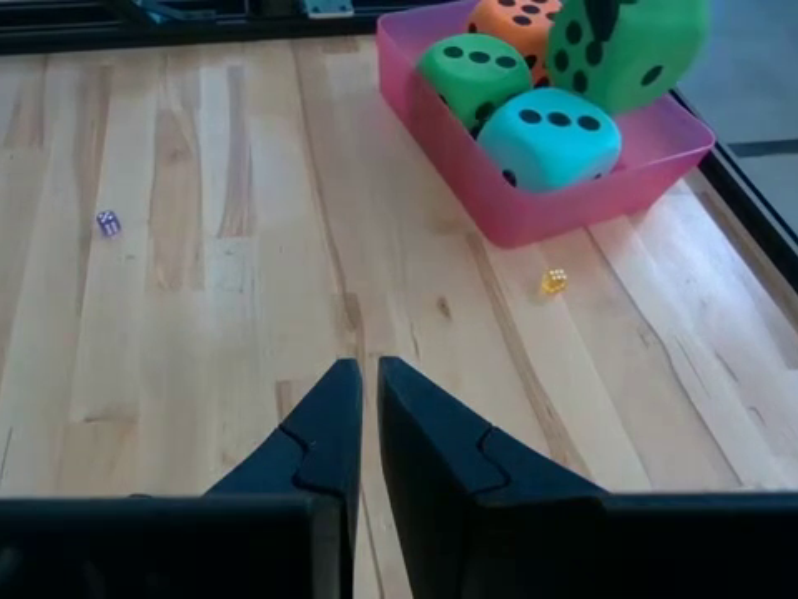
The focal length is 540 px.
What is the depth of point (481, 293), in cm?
40.6
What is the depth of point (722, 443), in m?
0.343
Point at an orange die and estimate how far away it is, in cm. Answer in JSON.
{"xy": [522, 27], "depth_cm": 46.0}
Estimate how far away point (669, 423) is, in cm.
35.0
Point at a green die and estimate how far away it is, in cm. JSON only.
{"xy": [474, 69], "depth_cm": 43.1}
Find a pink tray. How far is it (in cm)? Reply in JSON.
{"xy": [519, 217], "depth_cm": 39.8}
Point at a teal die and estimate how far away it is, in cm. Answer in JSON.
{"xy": [549, 138], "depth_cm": 38.3}
